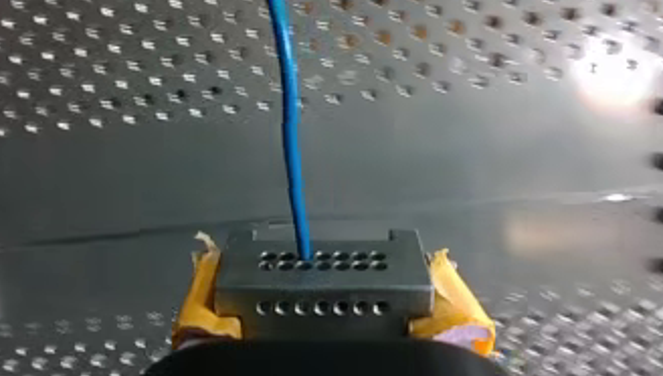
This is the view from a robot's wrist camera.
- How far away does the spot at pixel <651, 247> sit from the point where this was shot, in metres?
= 0.353
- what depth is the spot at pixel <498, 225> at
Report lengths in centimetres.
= 35.5
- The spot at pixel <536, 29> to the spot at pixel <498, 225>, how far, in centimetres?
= 11.0
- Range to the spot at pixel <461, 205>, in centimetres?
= 35.4
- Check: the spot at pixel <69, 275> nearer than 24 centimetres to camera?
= No
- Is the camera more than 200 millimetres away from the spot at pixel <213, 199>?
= Yes
